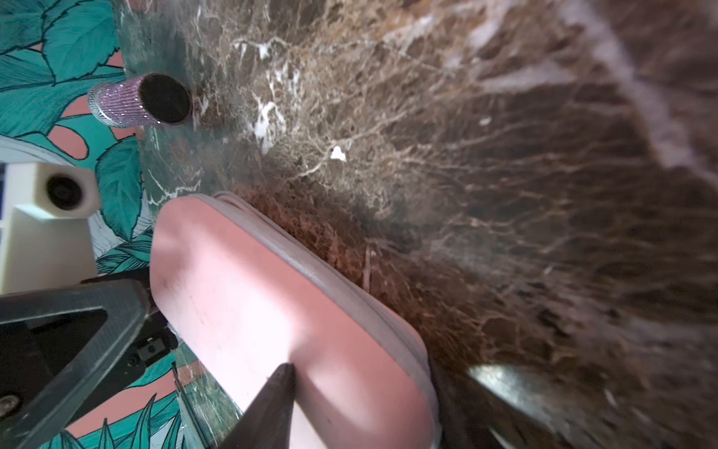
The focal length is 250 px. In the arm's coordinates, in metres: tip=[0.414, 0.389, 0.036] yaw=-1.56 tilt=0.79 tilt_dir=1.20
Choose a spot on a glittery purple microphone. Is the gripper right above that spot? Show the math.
Glittery purple microphone: pixel (150, 98)
Going straight down, the gripper lands at: (357, 374)
Gap right in the picture ≈ -0.206 m
Gap up in the picture ≈ 0.123 m
Picture right, in the arm's axes = (cos(yaw), sin(yaw)) = (cos(-1.56), sin(-1.56)) = (0.011, -1.000)
Picture up, in the arm's axes = (-sin(yaw), cos(yaw)) = (1.000, 0.011)
Move = gap right × picture right + gap up × picture up = -0.206 × (0.011, -1.000) + 0.123 × (1.000, 0.011) = (0.121, 0.207) m
Target = tip + move = (0.414, 0.389) + (0.121, 0.207) = (0.535, 0.596) m
Length of the move = √(0.121² + 0.207²) = 0.240 m
Lined up (within 0.02 m)? 0.240 ≥ 0.02, so no
